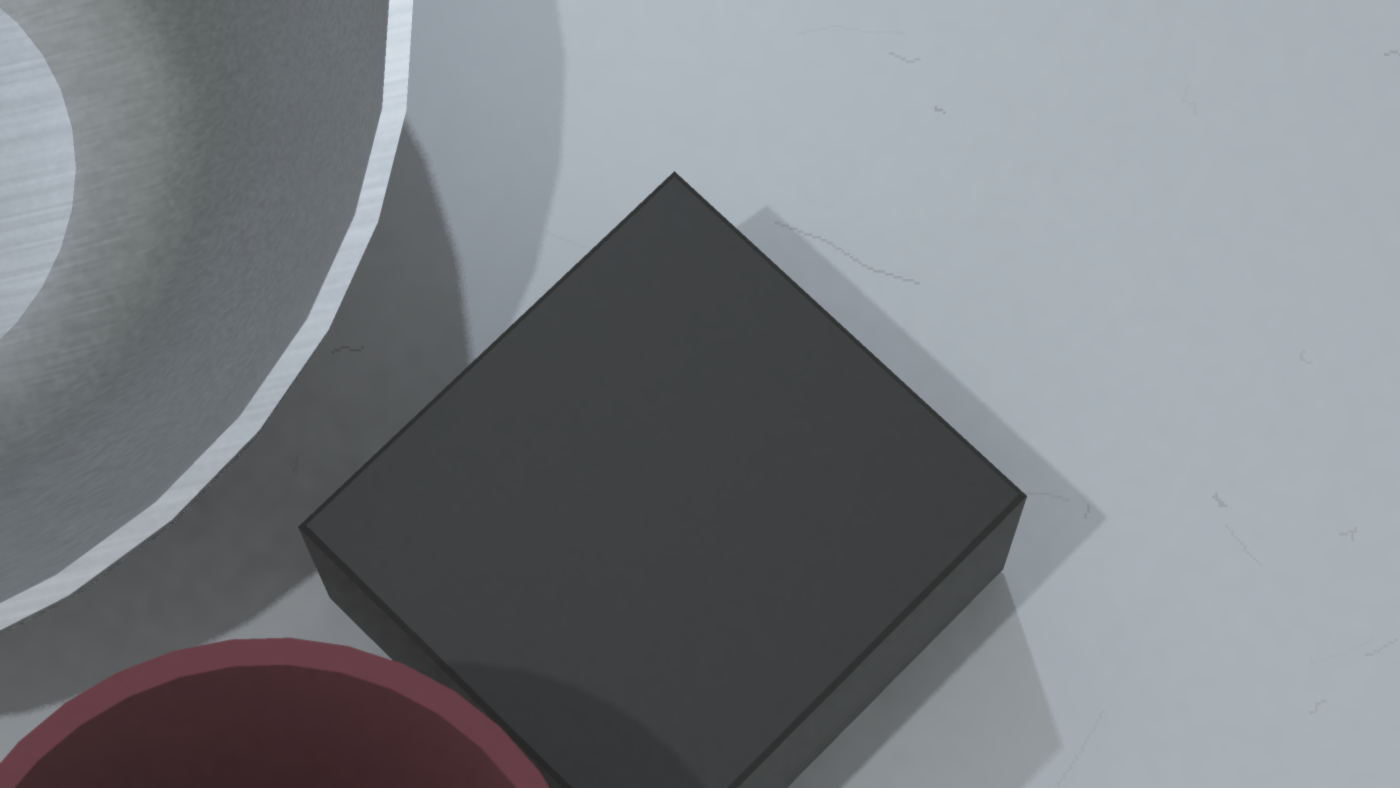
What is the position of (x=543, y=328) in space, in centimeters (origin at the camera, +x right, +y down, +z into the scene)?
(-2.0, -0.8, 42.6)

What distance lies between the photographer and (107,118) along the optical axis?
0.470 m

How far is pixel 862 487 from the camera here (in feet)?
1.375

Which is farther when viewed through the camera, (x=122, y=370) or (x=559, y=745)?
(x=122, y=370)

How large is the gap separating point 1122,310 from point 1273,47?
46mm

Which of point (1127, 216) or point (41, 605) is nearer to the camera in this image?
point (41, 605)

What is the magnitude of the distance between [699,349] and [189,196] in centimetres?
8.3

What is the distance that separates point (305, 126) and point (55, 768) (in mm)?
116

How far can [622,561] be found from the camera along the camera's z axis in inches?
16.40

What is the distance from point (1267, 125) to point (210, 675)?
0.188 m

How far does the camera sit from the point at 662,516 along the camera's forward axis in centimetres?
41.8

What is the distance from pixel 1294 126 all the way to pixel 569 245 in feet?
0.341

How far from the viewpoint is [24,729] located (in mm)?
449

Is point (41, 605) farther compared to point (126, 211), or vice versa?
point (126, 211)

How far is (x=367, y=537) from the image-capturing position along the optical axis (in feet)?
1.370

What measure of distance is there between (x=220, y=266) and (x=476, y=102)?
0.047 meters

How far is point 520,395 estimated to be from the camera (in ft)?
1.388

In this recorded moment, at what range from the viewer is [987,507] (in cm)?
41.8

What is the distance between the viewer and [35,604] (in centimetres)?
39.8

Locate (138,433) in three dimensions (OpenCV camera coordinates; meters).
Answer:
(-0.074, 0.005, 0.442)

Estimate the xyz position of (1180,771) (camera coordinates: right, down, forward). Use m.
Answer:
(0.064, 0.050, 0.447)
